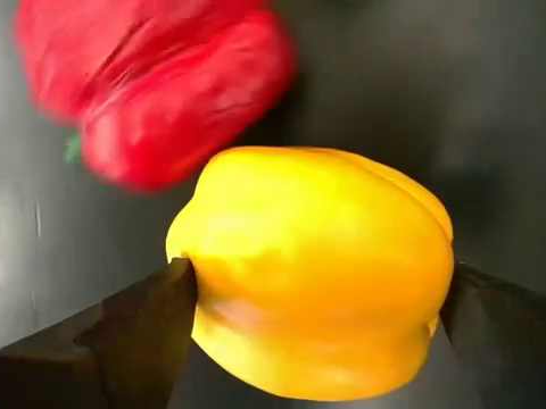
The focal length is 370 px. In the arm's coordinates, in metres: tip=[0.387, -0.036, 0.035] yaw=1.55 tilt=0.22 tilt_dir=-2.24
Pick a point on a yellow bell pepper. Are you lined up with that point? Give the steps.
Yellow bell pepper: at (314, 273)
Spot straight below the gripper: (318, 272)
Error right in the image ≈ 0.002 m
Error up in the image ≈ 0.009 m
Image right, in the arm's axes = (cos(yaw), sin(yaw)) = (cos(1.55), sin(1.55)) = (0.021, 1.000)
Image up, in the arm's axes = (-sin(yaw), cos(yaw)) = (-1.000, 0.021)
Move = error right × image right + error up × image up = 0.002 × (0.021, 1.000) + 0.009 × (-1.000, 0.021) = (-0.009, 0.002) m
New position = tip + move = (0.387, -0.036) + (-0.009, 0.002) = (0.378, -0.034) m
Distance to move = √((-0.009)² + 0.002²) = 0.009 m
Lined up (within 0.02 m)? 0.009 < 0.02, so yes
